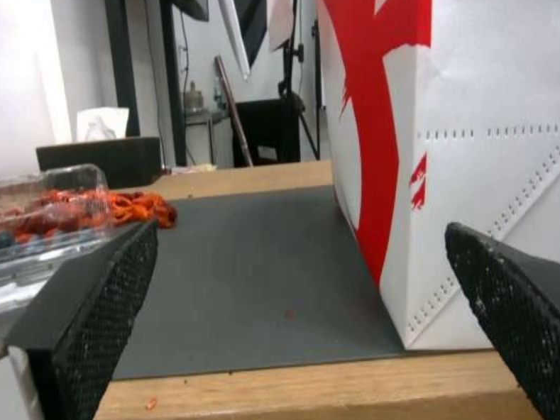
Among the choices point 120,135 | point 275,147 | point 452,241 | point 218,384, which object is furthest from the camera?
point 275,147

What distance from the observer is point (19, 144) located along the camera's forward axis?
0.781 meters

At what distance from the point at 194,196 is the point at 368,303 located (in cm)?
41.4

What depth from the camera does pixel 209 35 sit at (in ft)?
8.809

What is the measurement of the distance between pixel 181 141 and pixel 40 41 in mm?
690

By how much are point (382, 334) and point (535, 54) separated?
0.501ft

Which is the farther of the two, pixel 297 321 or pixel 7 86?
pixel 7 86

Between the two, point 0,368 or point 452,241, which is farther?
point 452,241

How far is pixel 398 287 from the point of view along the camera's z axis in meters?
0.219

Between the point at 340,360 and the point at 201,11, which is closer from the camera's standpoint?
the point at 340,360

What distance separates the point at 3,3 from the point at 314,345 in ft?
3.026

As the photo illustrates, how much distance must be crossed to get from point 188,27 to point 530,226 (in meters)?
2.812

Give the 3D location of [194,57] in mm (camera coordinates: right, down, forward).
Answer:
(-685, -906, 2694)

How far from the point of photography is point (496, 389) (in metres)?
0.193

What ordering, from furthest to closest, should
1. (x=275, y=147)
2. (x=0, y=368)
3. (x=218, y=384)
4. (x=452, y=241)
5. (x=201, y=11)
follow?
(x=275, y=147) → (x=201, y=11) → (x=218, y=384) → (x=452, y=241) → (x=0, y=368)

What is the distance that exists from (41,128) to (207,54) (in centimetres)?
208.4

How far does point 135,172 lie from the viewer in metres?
0.722

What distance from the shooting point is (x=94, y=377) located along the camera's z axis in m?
0.079

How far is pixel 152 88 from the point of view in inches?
45.80

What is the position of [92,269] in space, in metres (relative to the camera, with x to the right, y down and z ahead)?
(-0.049, 0.012, 0.088)

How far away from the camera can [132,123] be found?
3.123ft

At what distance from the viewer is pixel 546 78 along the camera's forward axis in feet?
0.617

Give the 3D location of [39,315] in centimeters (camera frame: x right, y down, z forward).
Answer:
(-5.5, 1.8, 7.5)
